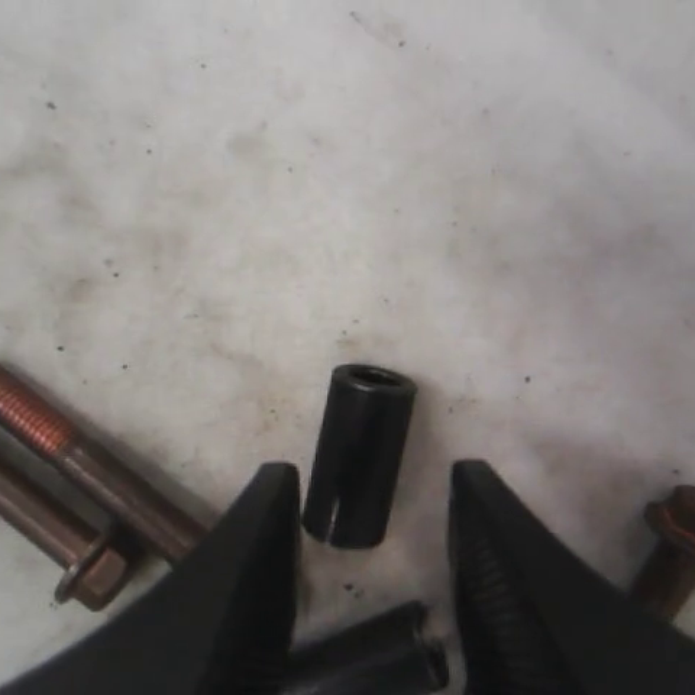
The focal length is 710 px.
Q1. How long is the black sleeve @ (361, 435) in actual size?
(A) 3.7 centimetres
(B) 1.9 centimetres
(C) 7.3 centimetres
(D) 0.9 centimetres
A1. (A)

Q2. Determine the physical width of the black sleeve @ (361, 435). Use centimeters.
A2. 1.7 centimetres.

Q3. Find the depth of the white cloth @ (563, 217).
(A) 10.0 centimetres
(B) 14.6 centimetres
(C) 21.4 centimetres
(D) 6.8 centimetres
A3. (B)

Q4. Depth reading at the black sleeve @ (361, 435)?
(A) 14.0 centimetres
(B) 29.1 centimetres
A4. (A)

